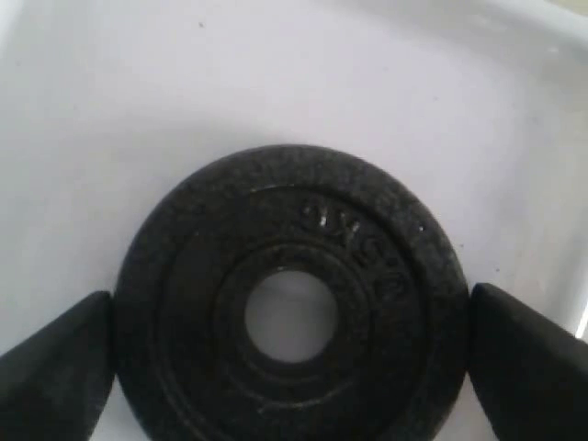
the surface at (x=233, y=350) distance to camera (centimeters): 10.3
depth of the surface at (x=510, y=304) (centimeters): 10.3
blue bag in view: No.
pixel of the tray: (x=92, y=109)
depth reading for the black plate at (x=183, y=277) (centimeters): 10.2
